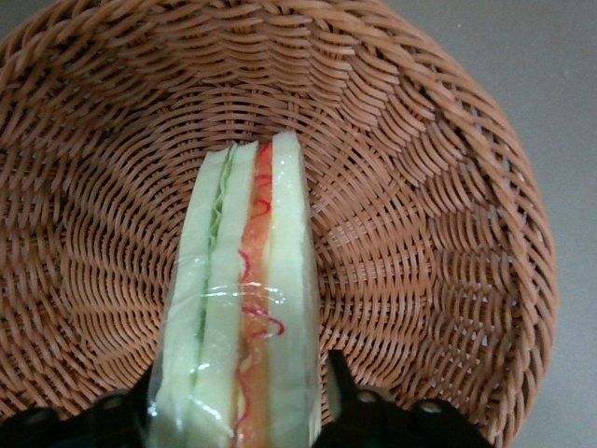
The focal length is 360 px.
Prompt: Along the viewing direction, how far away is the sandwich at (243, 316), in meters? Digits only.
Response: 0.119

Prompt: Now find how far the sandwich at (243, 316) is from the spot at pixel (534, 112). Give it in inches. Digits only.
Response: 7.1

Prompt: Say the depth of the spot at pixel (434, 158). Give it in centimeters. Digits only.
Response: 16.0

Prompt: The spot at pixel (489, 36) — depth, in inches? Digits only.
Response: 7.1

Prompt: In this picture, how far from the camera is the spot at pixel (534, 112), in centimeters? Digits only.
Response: 18.7

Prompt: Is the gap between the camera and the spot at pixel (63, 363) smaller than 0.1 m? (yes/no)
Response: No

